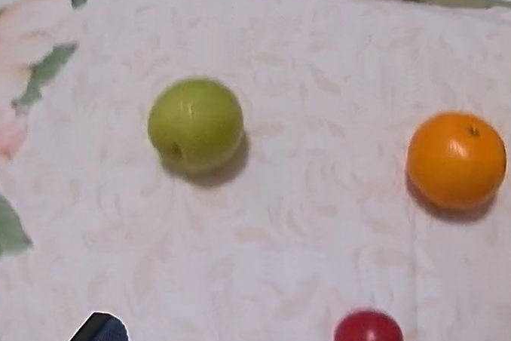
Of the little red tomato at column 368, row 340 or the green apple, which would a right-moving sweep hit last? Return JSON.
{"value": "the little red tomato"}
If you cut out the little red tomato at column 368, row 340 and the green apple and pasted them in a row keeping their left-to-right order, which would be leftmost, the little red tomato at column 368, row 340 or the green apple? Return JSON.
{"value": "the green apple"}
